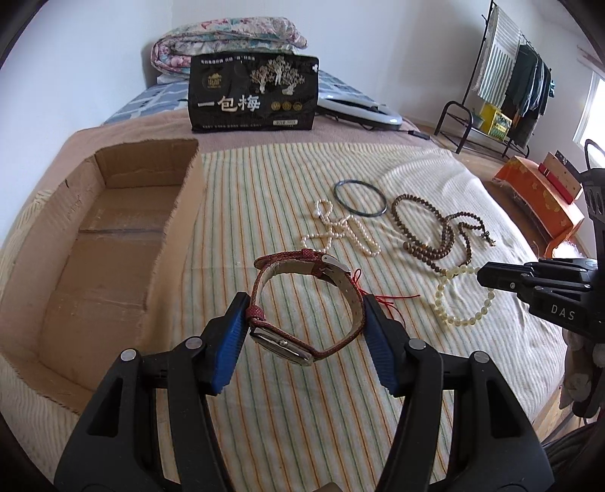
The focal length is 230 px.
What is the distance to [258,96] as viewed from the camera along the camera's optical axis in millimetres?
356

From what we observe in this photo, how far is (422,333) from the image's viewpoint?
0.174 metres

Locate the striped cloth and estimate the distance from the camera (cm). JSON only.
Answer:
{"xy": [264, 397], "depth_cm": 13.0}

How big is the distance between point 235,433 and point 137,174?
0.952 feet

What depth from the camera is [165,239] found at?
0.127 m

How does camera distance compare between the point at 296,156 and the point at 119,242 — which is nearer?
the point at 119,242

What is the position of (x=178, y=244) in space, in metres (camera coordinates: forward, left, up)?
(0.160, 0.095, -0.004)

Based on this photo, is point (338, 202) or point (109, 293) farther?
point (338, 202)

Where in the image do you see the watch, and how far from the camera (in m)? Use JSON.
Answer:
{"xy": [298, 303], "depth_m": 0.182}

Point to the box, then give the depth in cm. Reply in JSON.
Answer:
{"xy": [114, 242], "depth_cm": 18.1}

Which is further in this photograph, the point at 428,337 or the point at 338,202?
the point at 338,202

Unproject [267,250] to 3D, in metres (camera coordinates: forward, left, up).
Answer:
(0.211, 0.033, -0.010)

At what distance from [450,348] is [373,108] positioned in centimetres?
61.1

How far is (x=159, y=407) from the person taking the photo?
0.344 ft

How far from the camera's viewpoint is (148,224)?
0.667 feet

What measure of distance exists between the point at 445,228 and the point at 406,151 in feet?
0.740

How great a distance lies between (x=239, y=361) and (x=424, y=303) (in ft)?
0.556

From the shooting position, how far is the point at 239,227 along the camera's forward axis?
226 millimetres

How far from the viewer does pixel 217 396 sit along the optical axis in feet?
0.407

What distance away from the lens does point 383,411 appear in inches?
5.05
